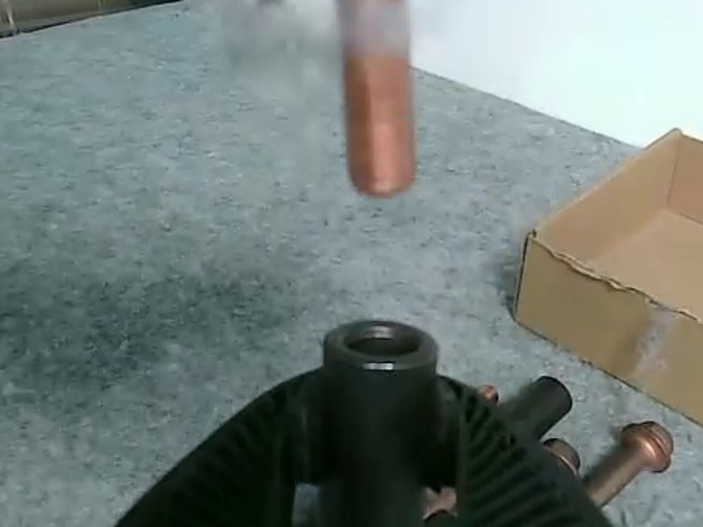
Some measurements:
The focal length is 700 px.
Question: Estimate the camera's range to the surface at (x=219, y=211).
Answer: It's 40.7 centimetres away.

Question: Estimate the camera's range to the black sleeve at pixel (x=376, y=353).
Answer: It's 11.9 centimetres away.

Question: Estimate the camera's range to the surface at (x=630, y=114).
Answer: It's 47.8 centimetres away.

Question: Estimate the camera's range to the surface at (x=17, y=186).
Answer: It's 42.9 centimetres away.

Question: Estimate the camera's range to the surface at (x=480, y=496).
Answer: It's 9.5 centimetres away.

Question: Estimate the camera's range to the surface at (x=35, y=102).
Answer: It's 52.3 centimetres away.

